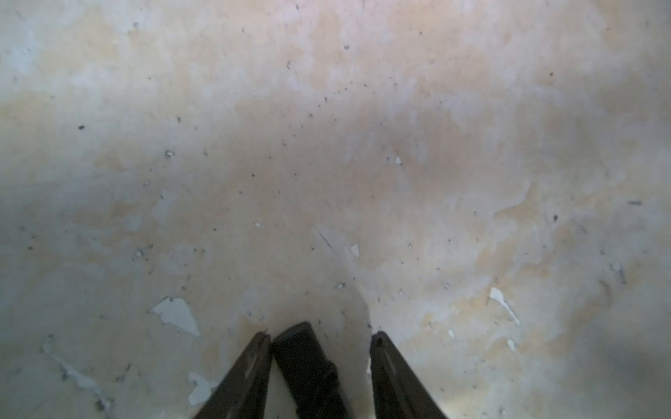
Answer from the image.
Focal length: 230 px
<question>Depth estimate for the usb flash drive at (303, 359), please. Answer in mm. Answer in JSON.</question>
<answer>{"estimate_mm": 90}</answer>
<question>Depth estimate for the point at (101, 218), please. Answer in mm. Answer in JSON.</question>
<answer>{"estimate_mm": 90}</answer>
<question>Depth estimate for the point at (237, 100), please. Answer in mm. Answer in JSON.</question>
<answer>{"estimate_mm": 99}</answer>
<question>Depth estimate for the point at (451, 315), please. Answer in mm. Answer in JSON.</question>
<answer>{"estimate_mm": 102}</answer>
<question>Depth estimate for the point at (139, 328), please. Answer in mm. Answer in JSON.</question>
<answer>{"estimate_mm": 89}</answer>
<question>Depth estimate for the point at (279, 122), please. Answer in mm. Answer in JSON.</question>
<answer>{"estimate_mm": 101}</answer>
